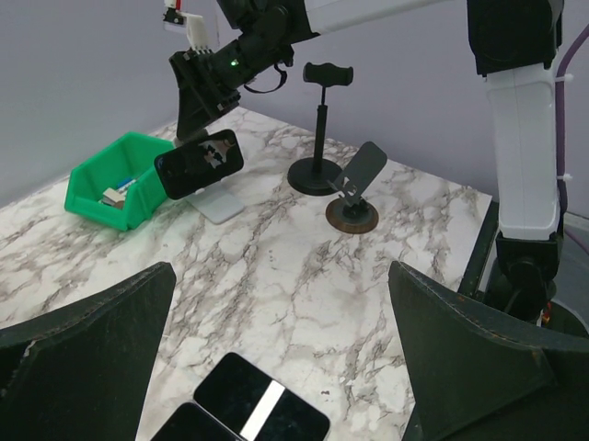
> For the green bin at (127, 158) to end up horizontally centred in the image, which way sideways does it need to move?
right
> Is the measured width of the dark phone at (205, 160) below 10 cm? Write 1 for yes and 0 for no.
1
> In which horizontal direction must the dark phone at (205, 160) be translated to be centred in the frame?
right
